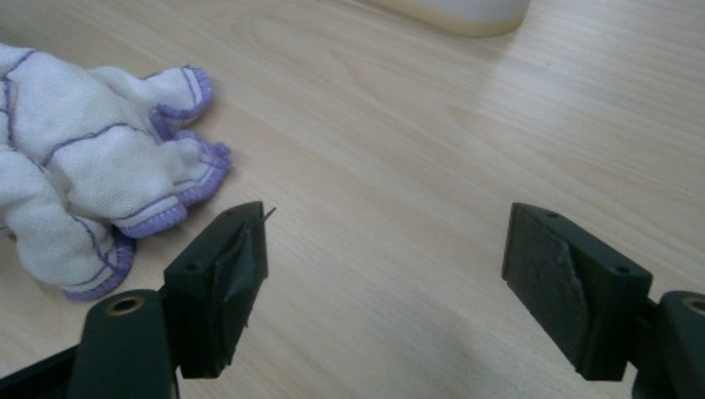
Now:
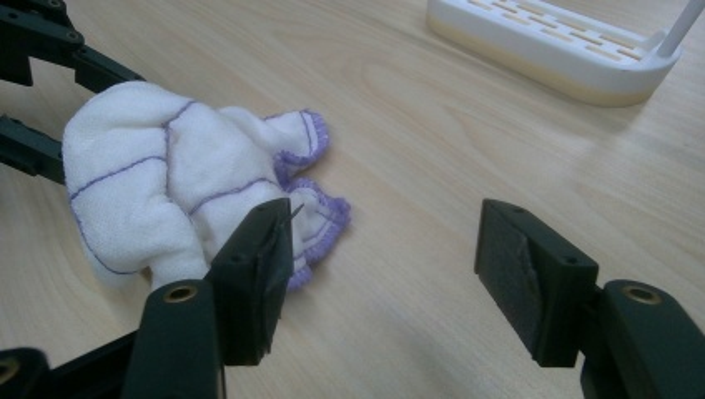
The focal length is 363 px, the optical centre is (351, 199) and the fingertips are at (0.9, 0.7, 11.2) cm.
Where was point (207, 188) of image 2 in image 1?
[56, 135]
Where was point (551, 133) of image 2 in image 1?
[432, 66]
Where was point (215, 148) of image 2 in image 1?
[61, 95]
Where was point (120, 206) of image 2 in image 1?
out of view
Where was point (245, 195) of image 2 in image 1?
[100, 139]
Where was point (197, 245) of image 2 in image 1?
[49, 191]
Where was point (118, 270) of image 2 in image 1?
out of view
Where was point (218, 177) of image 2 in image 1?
[68, 123]
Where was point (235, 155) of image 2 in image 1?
[85, 100]
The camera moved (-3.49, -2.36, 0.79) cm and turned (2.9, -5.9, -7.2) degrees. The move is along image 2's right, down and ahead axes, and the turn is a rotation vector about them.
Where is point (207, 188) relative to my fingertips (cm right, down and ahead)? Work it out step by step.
Same point in image 1: (56, 135)
Lens distortion: small
With the camera's turn undone = (56, 135) rotated by (-2.9, 5.9, 7.2) degrees = (124, 126)
Disparity in x = 124 - 207 = -83 px
Pixels from centre = 124 - 351 = -227 px
Depth = (focal length · move right - pixels from centre · move ahead) / disparity = (363 · (-3.49) - (-227) · 0.79) / (-83) = (-1266.87 - (-179.33)) / (-83) = -1087.54 / (-83) = 13.1 cm
Right of the camera = (x - centre x) · depth / focal length = (207 - 351) · 13.1 / 363 = -5.2 cm
Down from the camera = (y - centre y) · depth / focal length = (188 - 199) · 13.1 / 363 = -0.4 cm
From the fingertips = (right, down, depth) - fingertips = (-5.2, -0.4, 13.1) - (0.9, 0.7, 11.2) = (-6.1, -1.1, 1.9) cm
Between the fingers? no
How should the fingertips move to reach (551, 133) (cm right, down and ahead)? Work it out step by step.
Same point in image 1: (432, 66)
Lens distortion: small
With the camera's turn undone = (432, 66) rotated by (-2.9, 5.9, 7.2) degrees = (486, 96)
Disparity in x = 486 - 551 = -65 px
Pixels from centre = 486 - 351 = 135 px
Depth = (focal length · move right - pixels from centre · move ahead) / disparity = (363 · (-3.49) - 135 · 0.79) / (-65) = (-1266.87 - 106.65) / (-65) = -1373.52 / (-65) = 21.1 cm
Right of the camera = (x - centre x) · depth / focal length = (551 - 351) · 21.1 / 363 = 11.6 cm
Down from the camera = (y - centre y) · depth / focal length = (133 - 199) · 21.1 / 363 = -3.8 cm
From the fingertips = (right, down, depth) - fingertips = (11.6, -3.8, 21.1) - (0.9, 0.7, 11.2) = (10.7, -4.5, 9.9) cm
Between the fingers? no
